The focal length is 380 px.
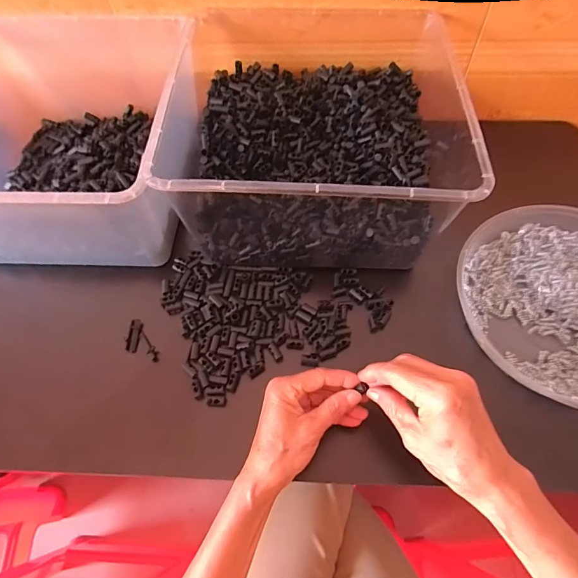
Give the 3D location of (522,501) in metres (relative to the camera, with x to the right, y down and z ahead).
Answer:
(0.156, 0.142, 0.246)

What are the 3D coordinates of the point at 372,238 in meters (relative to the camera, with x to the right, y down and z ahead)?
(0.086, -0.051, 0.390)

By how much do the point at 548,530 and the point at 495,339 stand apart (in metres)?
0.187

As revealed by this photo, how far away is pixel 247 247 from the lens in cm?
42.1

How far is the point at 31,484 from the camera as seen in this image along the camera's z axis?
39.72 inches

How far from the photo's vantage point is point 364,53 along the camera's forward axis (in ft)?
1.615

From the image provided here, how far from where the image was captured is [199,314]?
41.7cm

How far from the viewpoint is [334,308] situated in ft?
1.397

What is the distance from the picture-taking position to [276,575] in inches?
16.21

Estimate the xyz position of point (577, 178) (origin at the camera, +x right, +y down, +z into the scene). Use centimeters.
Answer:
(41.6, -16.0, 54.5)

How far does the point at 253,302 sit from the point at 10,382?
0.257 meters

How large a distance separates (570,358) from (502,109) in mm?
379

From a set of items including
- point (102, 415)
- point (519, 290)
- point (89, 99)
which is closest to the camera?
point (102, 415)

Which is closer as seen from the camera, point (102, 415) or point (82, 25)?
point (102, 415)

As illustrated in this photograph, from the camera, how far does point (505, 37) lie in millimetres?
475

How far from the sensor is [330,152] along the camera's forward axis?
459mm

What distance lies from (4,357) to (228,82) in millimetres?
411

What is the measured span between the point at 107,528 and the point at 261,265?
3.127 feet

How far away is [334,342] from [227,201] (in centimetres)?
20.8

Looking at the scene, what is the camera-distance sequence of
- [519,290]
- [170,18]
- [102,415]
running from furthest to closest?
[170,18]
[519,290]
[102,415]

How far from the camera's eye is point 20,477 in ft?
3.287

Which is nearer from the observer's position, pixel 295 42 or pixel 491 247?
pixel 491 247

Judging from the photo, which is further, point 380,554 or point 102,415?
point 380,554
